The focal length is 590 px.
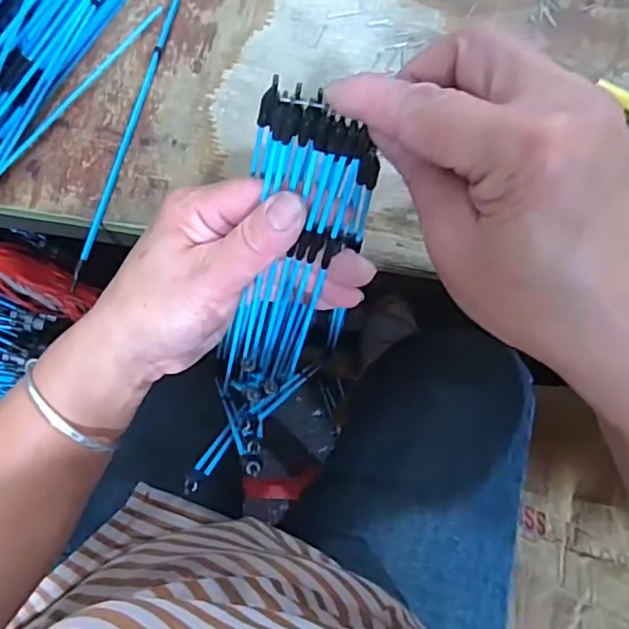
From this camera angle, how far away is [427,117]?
0.180 meters

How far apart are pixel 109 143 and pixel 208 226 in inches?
4.78

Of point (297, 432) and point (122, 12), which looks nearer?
point (122, 12)

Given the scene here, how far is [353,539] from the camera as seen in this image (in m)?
0.439

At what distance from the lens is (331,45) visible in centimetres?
34.8

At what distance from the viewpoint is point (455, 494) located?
42.6 centimetres

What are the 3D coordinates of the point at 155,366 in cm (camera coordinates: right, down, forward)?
(-7.5, 2.4, 26.9)

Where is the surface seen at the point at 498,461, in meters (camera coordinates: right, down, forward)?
(0.128, 0.105, 0.447)

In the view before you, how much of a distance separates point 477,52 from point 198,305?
13.5 centimetres

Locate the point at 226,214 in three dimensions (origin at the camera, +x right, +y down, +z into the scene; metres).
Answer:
(-0.038, -0.043, 0.249)

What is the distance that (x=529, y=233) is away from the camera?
17.0 centimetres

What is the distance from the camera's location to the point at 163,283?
0.244 metres

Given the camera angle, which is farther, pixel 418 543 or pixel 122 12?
pixel 418 543

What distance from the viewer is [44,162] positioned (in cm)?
32.0

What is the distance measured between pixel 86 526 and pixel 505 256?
1.198 ft

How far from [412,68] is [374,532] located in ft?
1.076

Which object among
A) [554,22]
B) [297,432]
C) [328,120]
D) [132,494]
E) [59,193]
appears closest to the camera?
[328,120]

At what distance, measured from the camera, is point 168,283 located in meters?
0.244

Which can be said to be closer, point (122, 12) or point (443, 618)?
point (122, 12)

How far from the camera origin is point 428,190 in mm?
199

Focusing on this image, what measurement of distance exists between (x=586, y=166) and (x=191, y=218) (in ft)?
0.486

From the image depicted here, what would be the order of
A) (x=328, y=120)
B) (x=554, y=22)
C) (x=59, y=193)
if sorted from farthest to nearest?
1. (x=554, y=22)
2. (x=59, y=193)
3. (x=328, y=120)

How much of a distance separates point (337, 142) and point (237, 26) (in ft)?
0.571
